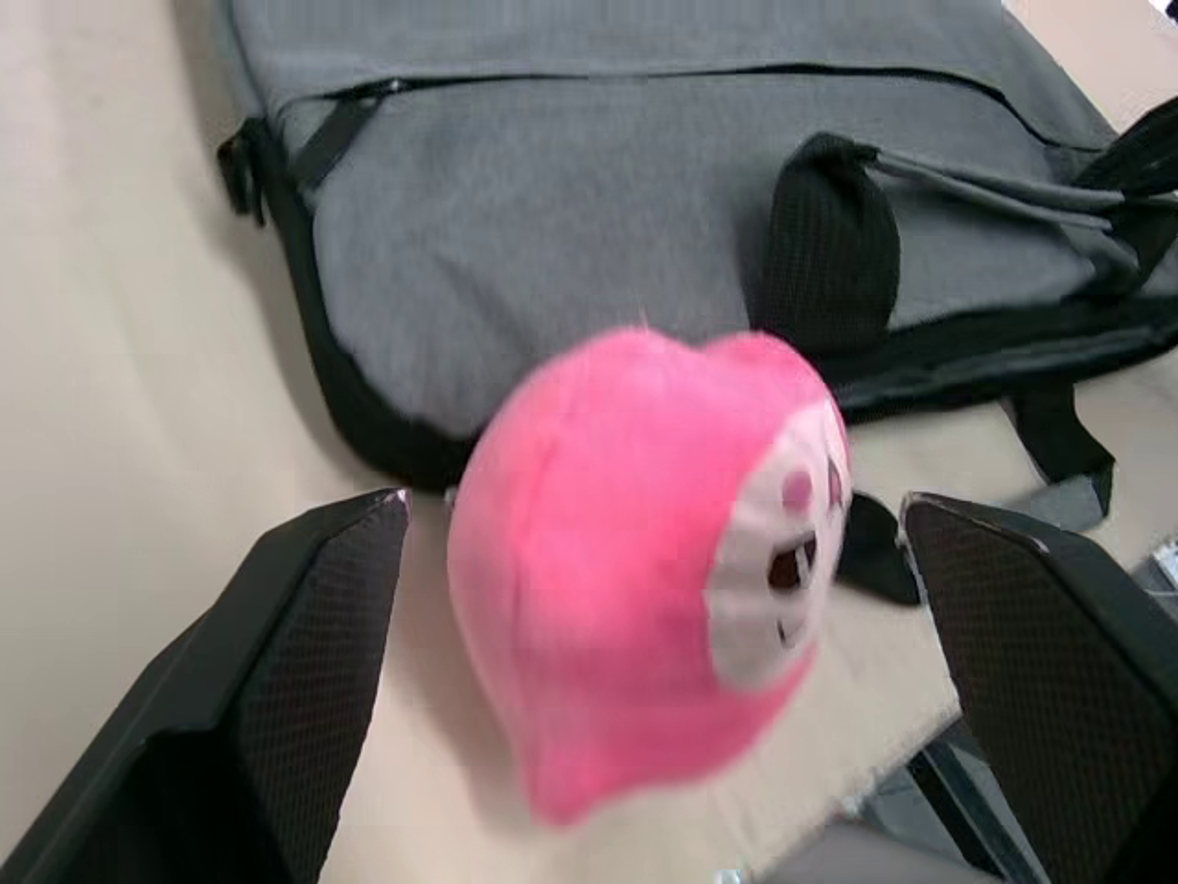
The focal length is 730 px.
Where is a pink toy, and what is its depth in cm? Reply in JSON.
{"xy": [645, 571], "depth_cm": 10.7}
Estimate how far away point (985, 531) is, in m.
0.08
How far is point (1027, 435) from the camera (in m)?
0.23
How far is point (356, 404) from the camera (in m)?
0.15
